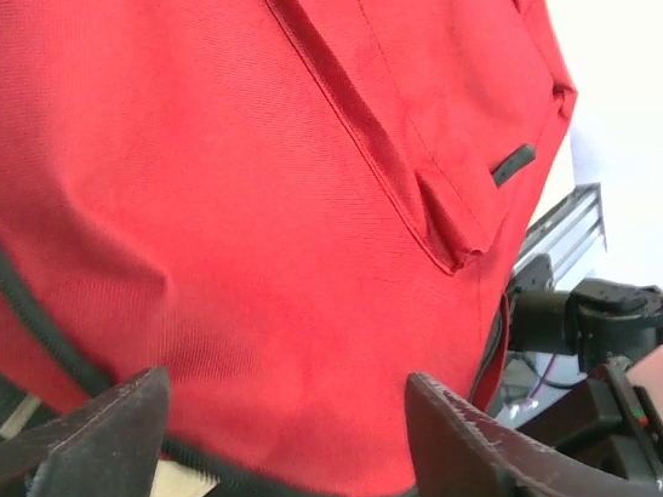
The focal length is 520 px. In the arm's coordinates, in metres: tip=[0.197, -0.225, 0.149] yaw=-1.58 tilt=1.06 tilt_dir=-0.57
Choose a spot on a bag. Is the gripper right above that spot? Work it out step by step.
Bag: at (216, 218)
Where the gripper would land: (178, 358)
Error right in the picture ≈ 0.017 m
Error up in the picture ≈ 0.052 m
Picture right, in the arm's axes = (cos(yaw), sin(yaw)) = (cos(-1.58), sin(-1.58)) = (-0.009, -1.000)
Picture up, in the arm's axes = (-sin(yaw), cos(yaw)) = (1.000, -0.009)
Move = error right × picture right + error up × picture up = 0.017 × (-0.009, -1.000) + 0.052 × (1.000, -0.009) = (0.052, -0.017) m
Goal = tip + move = (0.197, -0.225) + (0.052, -0.017) = (0.249, -0.242) m
Distance to move = √(0.052² + (-0.017)²) = 0.055 m
Lined up (within 0.02 m)? 0.055 ≥ 0.02, so no
